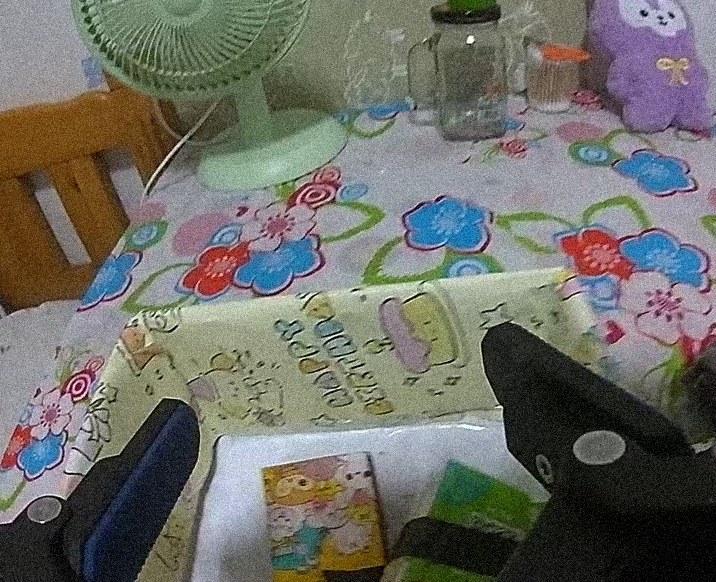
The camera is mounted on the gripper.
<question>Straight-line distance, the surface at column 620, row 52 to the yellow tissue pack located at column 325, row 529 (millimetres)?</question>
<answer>about 555 millimeters</answer>
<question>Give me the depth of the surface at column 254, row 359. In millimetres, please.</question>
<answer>about 222 millimeters</answer>
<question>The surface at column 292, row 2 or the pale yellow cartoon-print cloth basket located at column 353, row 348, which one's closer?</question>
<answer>the pale yellow cartoon-print cloth basket located at column 353, row 348</answer>
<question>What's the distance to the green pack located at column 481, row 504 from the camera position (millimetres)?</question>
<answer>about 184 millimeters</answer>
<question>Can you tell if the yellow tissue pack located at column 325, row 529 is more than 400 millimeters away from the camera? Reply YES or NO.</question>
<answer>NO</answer>
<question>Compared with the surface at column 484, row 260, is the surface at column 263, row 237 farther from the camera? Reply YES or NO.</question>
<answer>YES</answer>
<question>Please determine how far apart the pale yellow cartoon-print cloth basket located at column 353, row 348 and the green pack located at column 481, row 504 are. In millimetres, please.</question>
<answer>about 85 millimeters</answer>
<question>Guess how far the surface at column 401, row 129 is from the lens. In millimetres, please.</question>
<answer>about 560 millimeters</answer>
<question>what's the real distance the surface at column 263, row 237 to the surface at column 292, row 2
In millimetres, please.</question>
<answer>about 205 millimeters</answer>
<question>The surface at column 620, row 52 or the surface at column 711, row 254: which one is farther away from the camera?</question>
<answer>the surface at column 620, row 52</answer>
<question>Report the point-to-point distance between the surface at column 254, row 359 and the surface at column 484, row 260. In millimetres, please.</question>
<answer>about 204 millimeters</answer>
